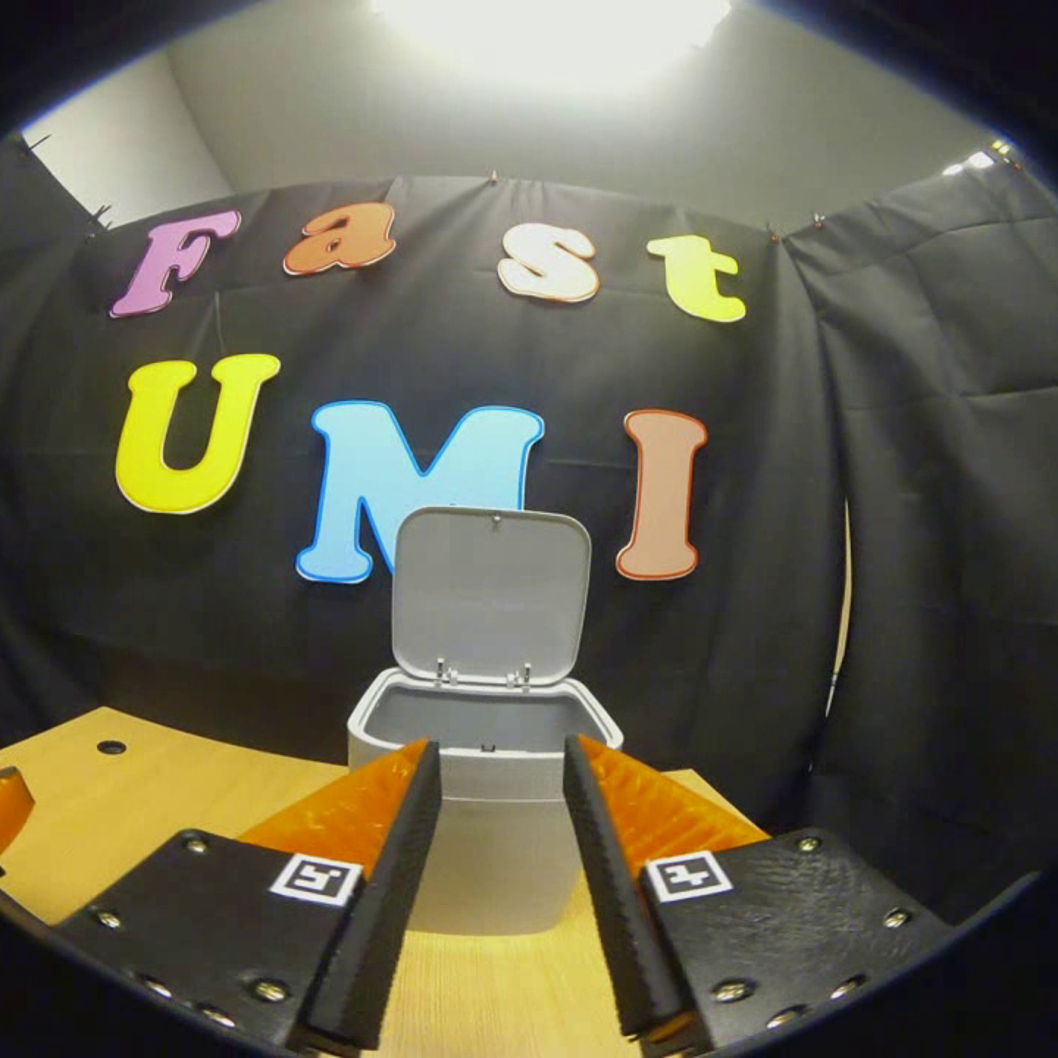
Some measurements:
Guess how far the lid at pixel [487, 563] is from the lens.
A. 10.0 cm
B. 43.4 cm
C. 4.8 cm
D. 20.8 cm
B.
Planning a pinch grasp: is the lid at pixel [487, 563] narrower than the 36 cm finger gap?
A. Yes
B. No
A.
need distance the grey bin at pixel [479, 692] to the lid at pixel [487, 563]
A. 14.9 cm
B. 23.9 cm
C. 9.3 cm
A.
